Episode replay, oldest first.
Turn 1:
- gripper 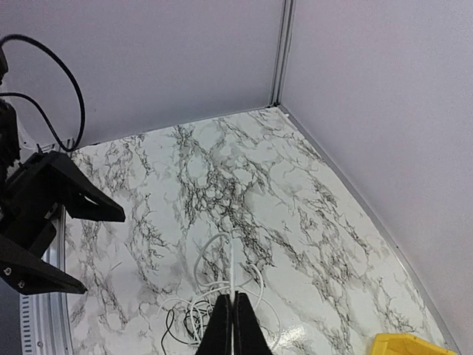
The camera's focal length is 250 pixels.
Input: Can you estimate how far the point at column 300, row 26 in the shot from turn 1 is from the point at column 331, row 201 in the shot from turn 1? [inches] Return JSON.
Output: {"answer_in": 20.6}
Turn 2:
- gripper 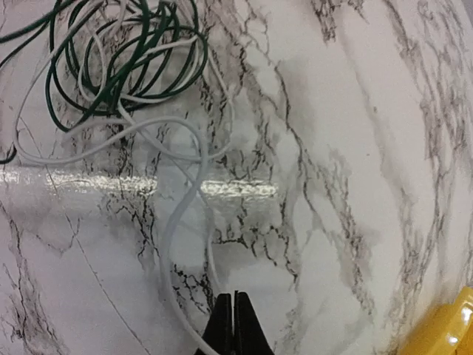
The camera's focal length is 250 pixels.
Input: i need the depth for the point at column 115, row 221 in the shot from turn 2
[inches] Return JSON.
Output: {"answer_in": 4.5}
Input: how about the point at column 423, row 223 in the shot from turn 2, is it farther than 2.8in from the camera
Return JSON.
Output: {"answer": true}
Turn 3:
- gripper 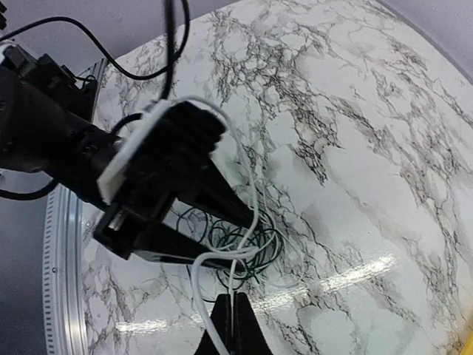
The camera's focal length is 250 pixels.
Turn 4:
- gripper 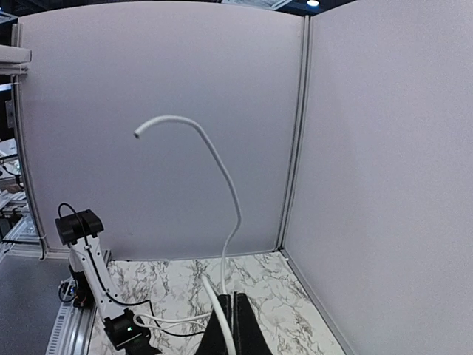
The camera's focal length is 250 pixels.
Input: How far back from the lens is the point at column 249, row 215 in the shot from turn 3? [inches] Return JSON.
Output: {"answer_in": 7.9}
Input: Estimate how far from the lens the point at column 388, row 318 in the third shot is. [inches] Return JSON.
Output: {"answer_in": 7.8}
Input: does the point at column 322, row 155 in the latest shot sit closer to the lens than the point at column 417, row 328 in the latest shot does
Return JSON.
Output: {"answer": false}
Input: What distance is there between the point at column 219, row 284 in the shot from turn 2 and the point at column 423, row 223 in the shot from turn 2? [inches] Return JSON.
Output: {"answer_in": 6.5}
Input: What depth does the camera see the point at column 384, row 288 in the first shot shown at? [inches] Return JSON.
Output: {"answer_in": 17.2}
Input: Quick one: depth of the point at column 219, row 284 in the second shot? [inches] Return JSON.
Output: {"answer_in": 4.9}
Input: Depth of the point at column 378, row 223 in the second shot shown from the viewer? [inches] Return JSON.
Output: {"answer_in": 5.9}
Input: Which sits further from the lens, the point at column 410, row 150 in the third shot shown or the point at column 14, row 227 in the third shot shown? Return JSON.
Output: {"answer": "point at column 14, row 227 in the third shot shown"}
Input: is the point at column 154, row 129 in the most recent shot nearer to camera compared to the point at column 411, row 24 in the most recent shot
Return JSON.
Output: {"answer": false}
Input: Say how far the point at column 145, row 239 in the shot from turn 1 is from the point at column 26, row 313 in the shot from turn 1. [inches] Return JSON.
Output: {"answer_in": 12.7}
